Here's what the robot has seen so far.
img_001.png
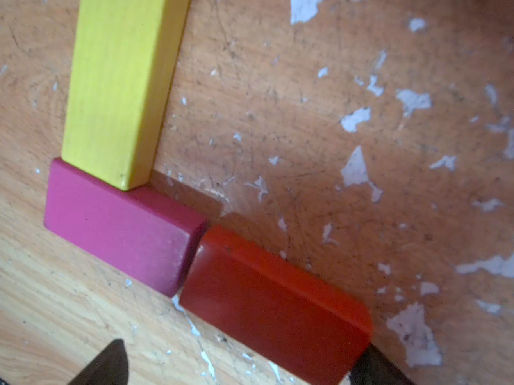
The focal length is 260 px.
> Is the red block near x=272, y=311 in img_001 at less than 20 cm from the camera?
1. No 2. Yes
2
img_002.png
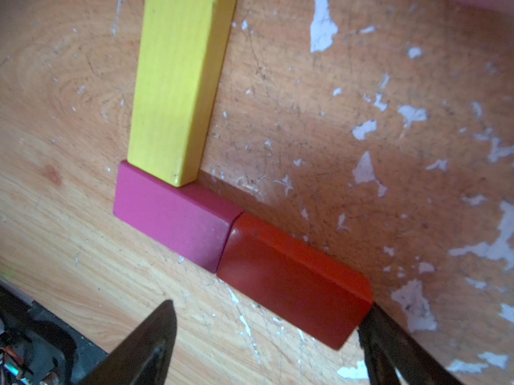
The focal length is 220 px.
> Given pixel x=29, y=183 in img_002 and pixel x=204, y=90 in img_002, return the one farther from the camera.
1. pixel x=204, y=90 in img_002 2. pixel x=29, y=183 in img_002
2
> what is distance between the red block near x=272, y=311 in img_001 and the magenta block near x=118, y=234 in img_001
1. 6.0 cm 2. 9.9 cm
1
